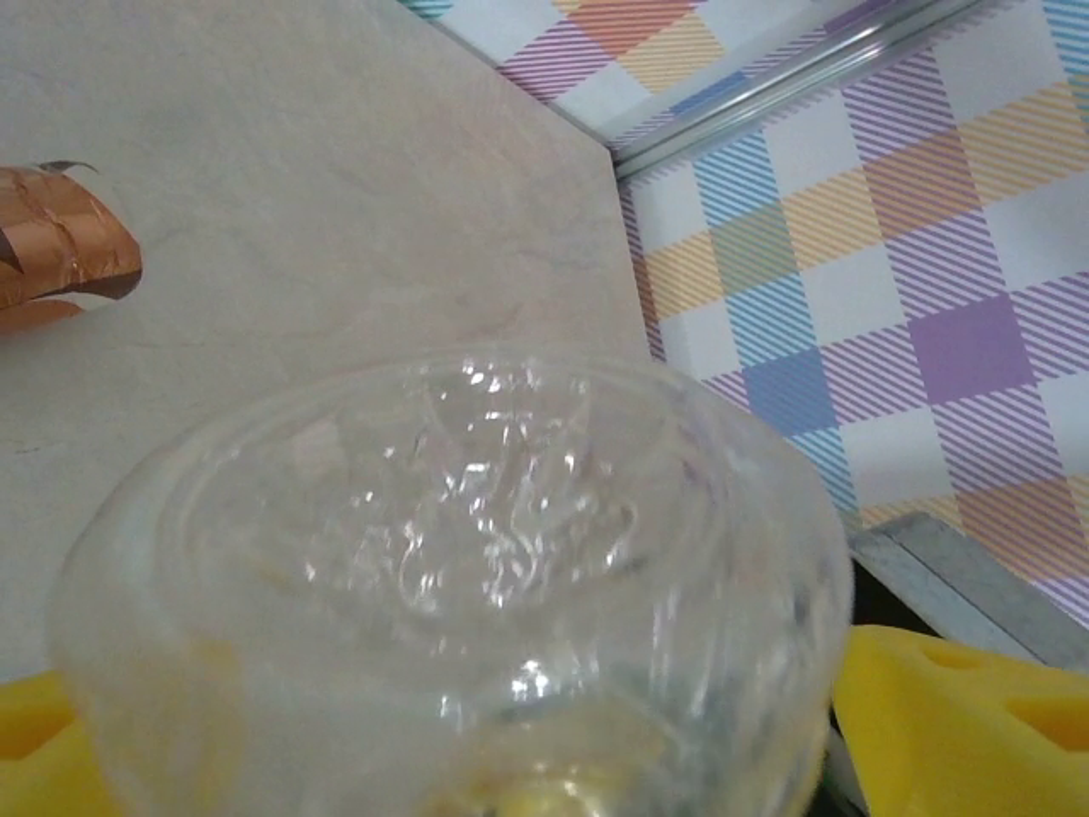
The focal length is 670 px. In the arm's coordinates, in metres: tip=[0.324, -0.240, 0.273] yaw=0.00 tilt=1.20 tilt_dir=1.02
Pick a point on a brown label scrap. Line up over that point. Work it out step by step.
Brown label scrap: pixel (51, 256)
Going straight down, the gripper lands: left of the picture
Offset right in the picture ≈ -0.034 m, ignoring height (the point only appears right of the landing spot because of the viewpoint)
Offset up in the picture ≈ 0.144 m
Picture right, in the arm's axes = (cos(yaw), sin(yaw)) = (cos(0.00), sin(0.00)) = (1.000, 0.000)
Picture up, in the arm's axes = (-sin(yaw), cos(yaw)) = (0.000, 1.000)
Move = offset right × picture right + offset up × picture up = -0.034 × (1.000, 0.000) + 0.144 × (0.000, 1.000) = (-0.034, 0.144) m
Target = tip + move = (0.324, -0.240) + (-0.034, 0.144) = (0.290, -0.096) m
Length of the move = √((-0.034)² + 0.144²) = 0.148 m
Lined up to begin with (within 0.02 m)? 0.148 ≥ 0.02, so no
